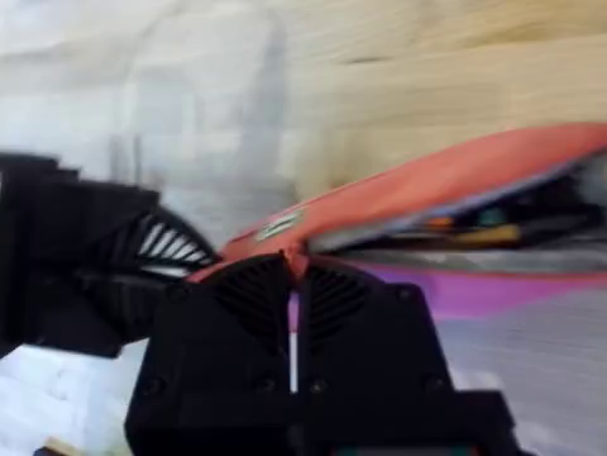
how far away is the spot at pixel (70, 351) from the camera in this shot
About 23.7 centimeters

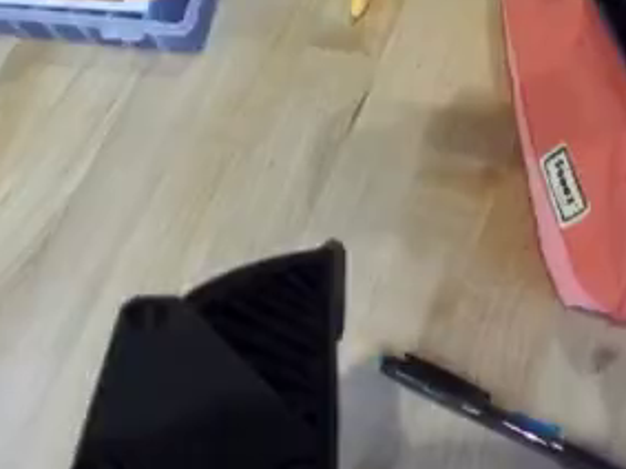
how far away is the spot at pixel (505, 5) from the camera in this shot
About 41.4 centimeters

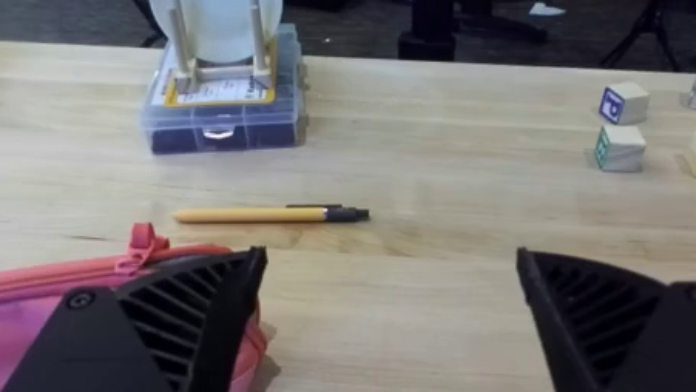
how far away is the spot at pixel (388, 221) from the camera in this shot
About 42.9 centimeters

